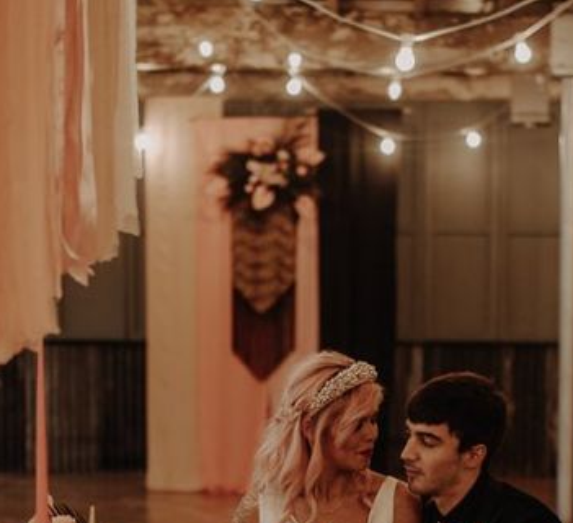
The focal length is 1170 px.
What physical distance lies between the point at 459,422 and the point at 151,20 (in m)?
6.92

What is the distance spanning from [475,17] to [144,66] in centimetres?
260

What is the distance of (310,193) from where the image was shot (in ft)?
29.1

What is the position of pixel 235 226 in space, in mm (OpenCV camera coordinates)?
(-384, -271, 8967)

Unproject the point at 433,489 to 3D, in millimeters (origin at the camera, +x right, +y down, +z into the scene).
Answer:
(352, 542, 2817)

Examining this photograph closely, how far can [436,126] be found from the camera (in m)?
10.5

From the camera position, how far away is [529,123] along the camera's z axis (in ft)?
33.7

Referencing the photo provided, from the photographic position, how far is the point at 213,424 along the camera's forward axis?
9101 mm

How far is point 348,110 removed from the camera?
9501mm

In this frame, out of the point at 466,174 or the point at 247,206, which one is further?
the point at 466,174

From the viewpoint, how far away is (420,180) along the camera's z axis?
34.7ft

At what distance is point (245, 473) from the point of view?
8.95 metres

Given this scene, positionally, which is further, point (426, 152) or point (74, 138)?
point (426, 152)

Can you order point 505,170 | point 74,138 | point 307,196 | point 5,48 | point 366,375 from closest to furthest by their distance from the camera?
point 5,48 → point 74,138 → point 366,375 → point 307,196 → point 505,170

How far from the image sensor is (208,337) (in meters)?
9.08

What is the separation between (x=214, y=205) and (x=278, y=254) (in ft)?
2.03

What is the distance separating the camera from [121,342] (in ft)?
34.0

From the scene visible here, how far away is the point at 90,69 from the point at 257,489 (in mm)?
1563

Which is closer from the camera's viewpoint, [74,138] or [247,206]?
[74,138]

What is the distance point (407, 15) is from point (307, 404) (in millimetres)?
6609

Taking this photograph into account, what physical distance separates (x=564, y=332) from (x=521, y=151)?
118 inches

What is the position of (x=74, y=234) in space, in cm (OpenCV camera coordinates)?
(-33, -4, 183)

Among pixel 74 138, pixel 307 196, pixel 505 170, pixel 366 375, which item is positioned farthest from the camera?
pixel 505 170
